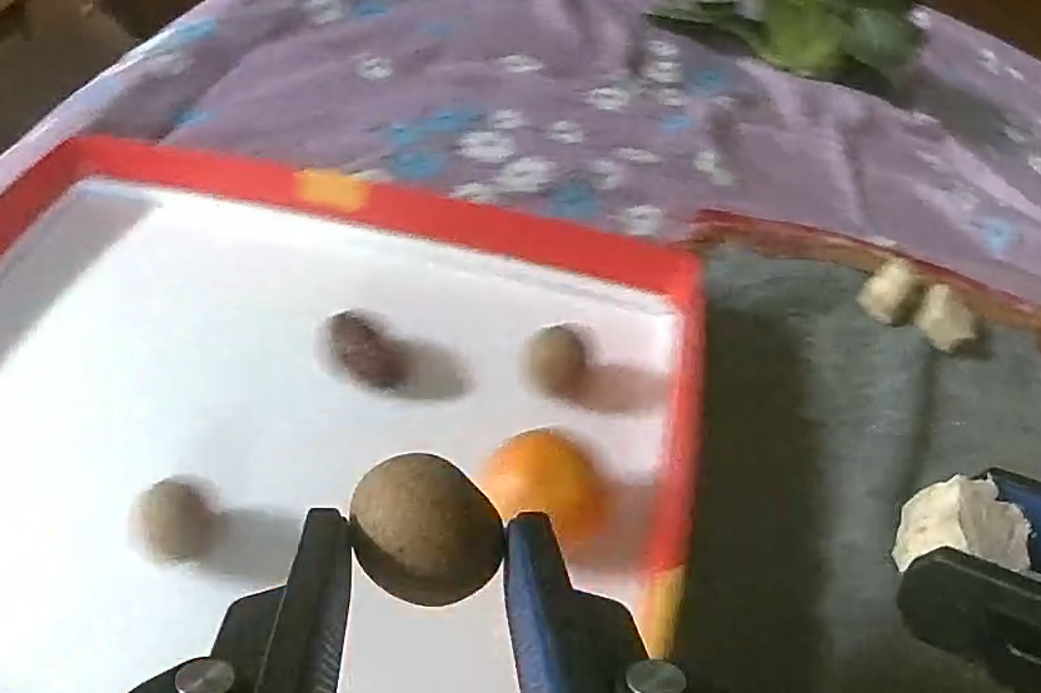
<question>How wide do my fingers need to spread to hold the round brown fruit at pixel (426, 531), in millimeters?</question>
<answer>25 millimeters</answer>
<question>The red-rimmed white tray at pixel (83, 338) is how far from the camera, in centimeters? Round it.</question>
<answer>25 centimeters</answer>
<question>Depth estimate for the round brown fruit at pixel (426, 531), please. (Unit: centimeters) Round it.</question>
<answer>11 centimeters</answer>
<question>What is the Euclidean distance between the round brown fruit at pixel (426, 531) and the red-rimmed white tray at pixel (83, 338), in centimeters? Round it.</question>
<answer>19 centimeters</answer>
